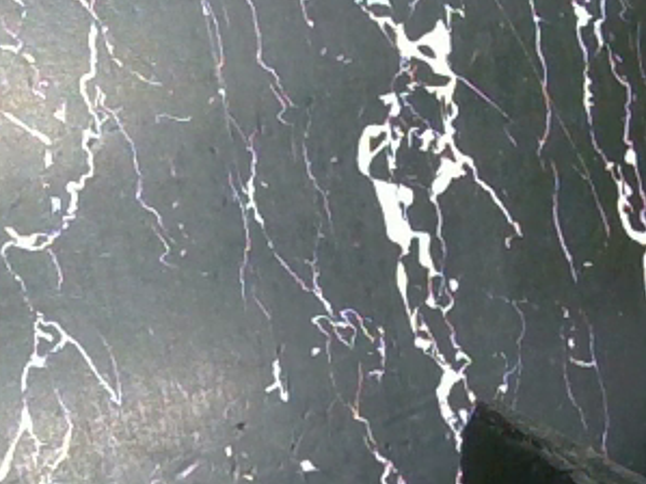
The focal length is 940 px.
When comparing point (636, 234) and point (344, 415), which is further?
point (636, 234)

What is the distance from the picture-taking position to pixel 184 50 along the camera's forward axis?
326mm

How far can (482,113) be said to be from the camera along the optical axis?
0.406m

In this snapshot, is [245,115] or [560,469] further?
[245,115]

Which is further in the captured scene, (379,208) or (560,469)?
(379,208)

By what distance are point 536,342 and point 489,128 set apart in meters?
0.095

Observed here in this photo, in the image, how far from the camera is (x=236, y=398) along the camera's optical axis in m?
0.332

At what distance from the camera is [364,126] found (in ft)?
1.213

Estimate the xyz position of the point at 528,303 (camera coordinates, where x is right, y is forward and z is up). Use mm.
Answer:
(86, 417, -27)

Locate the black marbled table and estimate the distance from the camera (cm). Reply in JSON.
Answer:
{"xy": [158, 152], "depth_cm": 31.9}

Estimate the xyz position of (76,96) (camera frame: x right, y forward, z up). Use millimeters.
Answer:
(-81, 303, 48)

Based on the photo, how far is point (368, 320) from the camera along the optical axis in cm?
36.8

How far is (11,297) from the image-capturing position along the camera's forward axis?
0.942 ft

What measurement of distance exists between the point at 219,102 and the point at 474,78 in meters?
0.122

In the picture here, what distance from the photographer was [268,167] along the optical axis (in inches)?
13.56

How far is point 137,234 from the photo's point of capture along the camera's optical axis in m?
0.313

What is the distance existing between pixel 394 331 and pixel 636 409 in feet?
0.487
